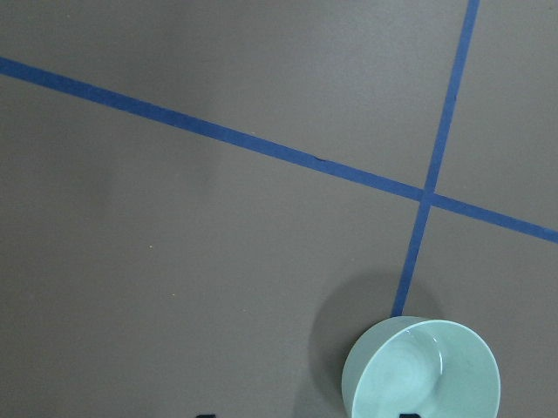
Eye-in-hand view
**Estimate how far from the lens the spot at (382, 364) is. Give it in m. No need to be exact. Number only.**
0.32

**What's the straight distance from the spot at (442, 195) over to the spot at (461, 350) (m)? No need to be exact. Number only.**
0.12

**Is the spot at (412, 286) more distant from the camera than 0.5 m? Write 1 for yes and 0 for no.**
0

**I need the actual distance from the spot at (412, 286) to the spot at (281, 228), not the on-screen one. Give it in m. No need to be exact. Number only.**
0.12

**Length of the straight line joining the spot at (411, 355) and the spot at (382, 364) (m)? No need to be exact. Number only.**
0.03

